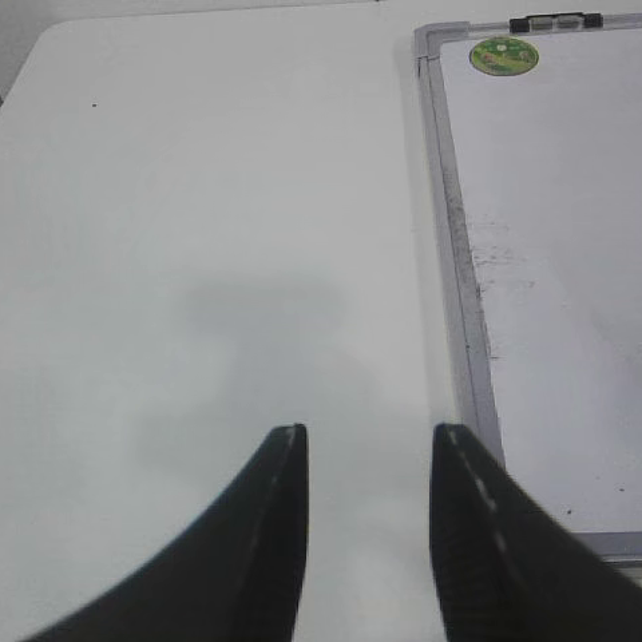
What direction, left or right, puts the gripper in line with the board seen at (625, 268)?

right

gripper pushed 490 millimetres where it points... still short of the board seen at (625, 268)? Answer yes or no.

no

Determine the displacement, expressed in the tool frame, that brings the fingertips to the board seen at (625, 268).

right: 156 millimetres; down: 49 millimetres; forward: 278 millimetres

